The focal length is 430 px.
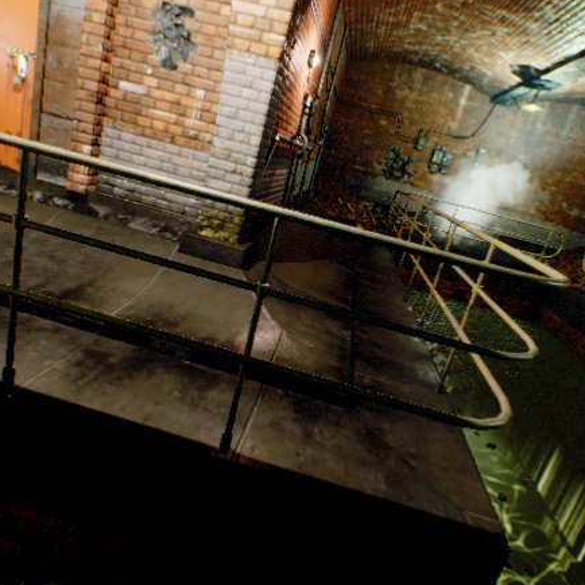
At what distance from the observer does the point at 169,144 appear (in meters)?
4.14

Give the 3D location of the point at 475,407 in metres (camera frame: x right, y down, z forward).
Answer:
(5.35, 3.35, 12.75)

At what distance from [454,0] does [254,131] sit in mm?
6144

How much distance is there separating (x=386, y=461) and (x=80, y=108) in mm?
3988

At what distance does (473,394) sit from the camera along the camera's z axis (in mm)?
12640

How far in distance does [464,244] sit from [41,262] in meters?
11.9

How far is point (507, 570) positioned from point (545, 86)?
1005cm

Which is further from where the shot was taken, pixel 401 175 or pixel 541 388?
pixel 401 175

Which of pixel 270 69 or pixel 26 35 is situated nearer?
pixel 270 69

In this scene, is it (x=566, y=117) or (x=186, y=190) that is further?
(x=566, y=117)

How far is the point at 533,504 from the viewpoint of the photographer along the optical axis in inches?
380

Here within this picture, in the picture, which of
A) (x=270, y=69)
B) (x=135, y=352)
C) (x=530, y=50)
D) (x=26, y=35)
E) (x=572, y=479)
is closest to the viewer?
(x=135, y=352)

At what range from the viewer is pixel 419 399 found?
134 inches

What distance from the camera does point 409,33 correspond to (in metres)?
9.62

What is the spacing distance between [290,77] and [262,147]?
189cm

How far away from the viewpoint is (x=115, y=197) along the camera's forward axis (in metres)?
4.37

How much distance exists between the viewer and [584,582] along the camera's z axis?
25.4 ft

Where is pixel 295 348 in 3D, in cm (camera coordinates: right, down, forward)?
(3, 43, 341)

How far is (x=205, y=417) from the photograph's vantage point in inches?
101

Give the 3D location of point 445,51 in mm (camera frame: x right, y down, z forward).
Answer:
(3769, -5935, 10351)

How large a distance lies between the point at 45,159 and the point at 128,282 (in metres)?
1.71

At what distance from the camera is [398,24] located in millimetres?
9152

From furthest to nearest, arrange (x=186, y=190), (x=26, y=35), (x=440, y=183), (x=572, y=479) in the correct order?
(x=440, y=183) > (x=572, y=479) > (x=26, y=35) > (x=186, y=190)
